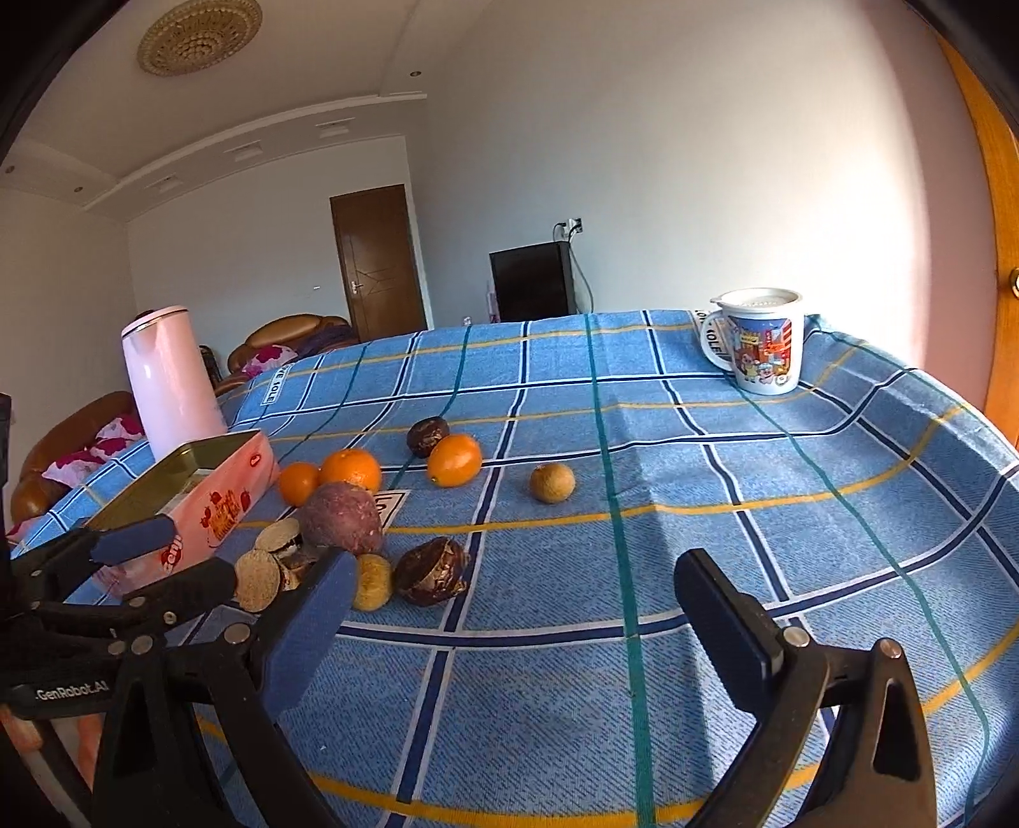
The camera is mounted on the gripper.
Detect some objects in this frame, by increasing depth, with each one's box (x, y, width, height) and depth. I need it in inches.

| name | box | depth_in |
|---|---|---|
| dark brown wrinkled fruit | [392, 537, 76, 69] | 6.2 |
| small yellow-brown fruit | [353, 554, 40, 58] | 6.5 |
| dark brown wrinkled fruit | [275, 545, 53, 37] | 7.1 |
| dark brown wrinkled fruit | [298, 482, 85, 74] | 7.2 |
| small yellow-brown fruit | [529, 463, 47, 41] | 9.0 |
| orange fruit | [320, 448, 62, 45] | 10.0 |
| orange fruit | [277, 462, 43, 45] | 10.2 |
| orange fruit | [427, 434, 55, 53] | 10.2 |
| white printed mug | [700, 288, 104, 108] | 12.0 |
| dark brown wrinkled fruit | [406, 417, 44, 42] | 12.3 |
| black television | [490, 241, 86, 81] | 70.2 |
| brown leather sofa | [215, 314, 133, 82] | 130.8 |
| brown wooden door | [331, 185, 96, 156] | 149.0 |

